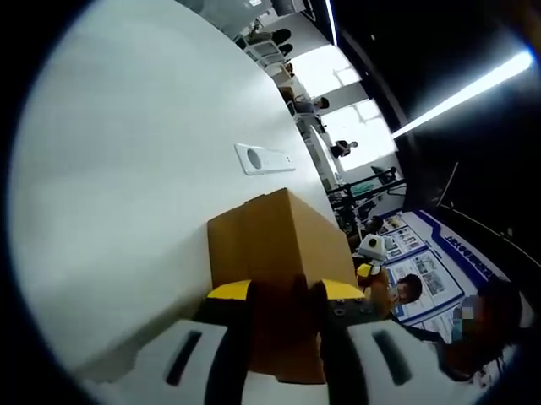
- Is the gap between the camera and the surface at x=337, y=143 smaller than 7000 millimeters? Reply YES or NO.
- YES
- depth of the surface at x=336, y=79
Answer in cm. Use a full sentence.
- The depth of the surface at x=336, y=79 is 430.4 centimeters.
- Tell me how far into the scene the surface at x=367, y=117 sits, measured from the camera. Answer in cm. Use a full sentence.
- The camera sees the surface at x=367, y=117 at a depth of 440.8 centimeters.
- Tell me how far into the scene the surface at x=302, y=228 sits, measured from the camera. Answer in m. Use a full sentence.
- Looking through the camera, the surface at x=302, y=228 is about 0.125 meters away.
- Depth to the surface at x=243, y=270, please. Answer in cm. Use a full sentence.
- The surface at x=243, y=270 appears at a camera distance of 11.8 centimeters.
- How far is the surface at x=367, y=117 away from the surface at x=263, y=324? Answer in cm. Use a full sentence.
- The actual distance between the surface at x=367, y=117 and the surface at x=263, y=324 is close to 568.7 centimeters.
